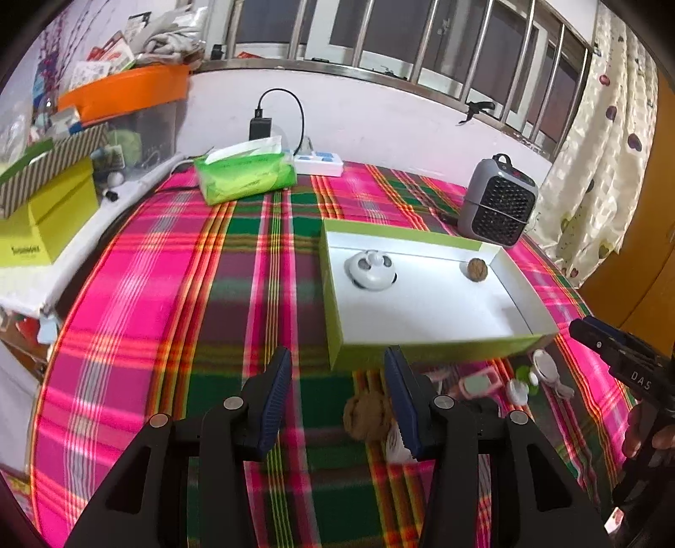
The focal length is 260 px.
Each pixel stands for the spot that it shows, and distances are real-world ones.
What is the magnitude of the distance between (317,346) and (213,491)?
14.7 centimetres

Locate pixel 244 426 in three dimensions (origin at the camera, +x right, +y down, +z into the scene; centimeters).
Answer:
(-2.8, 4.2, 6.7)

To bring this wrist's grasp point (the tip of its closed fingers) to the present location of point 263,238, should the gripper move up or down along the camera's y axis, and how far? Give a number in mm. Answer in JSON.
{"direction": "up", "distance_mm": 86}

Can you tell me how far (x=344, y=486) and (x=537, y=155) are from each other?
0.90 meters

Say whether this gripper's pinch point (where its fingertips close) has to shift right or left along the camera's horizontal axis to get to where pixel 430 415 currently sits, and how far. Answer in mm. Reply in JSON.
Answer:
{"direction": "right", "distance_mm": 30}

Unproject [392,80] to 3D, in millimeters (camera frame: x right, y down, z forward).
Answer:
(122, -455, 429)

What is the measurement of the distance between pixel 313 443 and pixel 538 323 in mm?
263

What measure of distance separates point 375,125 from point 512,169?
336 mm

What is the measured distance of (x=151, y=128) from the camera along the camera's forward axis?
328mm

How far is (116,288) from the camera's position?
0.586 feet

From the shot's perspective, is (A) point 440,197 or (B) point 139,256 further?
(A) point 440,197

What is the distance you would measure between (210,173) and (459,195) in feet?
1.71

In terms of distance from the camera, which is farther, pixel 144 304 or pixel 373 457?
pixel 144 304

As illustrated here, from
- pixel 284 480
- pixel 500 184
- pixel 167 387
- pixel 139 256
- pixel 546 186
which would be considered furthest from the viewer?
pixel 546 186

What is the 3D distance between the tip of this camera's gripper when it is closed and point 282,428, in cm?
6.2

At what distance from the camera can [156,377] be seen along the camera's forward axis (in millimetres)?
139

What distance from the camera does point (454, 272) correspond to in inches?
11.27

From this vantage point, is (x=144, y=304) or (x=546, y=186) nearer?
(x=144, y=304)

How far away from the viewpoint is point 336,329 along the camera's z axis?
0.525 ft

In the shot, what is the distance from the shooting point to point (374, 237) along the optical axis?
27.0 cm

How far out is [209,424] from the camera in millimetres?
62

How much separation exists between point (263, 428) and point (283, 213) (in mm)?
278

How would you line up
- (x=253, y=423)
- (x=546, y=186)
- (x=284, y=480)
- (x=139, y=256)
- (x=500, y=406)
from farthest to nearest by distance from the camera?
(x=546, y=186)
(x=139, y=256)
(x=500, y=406)
(x=284, y=480)
(x=253, y=423)

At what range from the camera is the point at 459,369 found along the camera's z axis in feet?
0.62

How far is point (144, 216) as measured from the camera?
261 millimetres

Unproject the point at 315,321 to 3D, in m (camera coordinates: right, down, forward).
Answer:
(-0.017, 0.027, 0.202)

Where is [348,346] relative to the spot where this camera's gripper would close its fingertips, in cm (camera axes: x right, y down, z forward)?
(0.7, 0.0, 2.0)
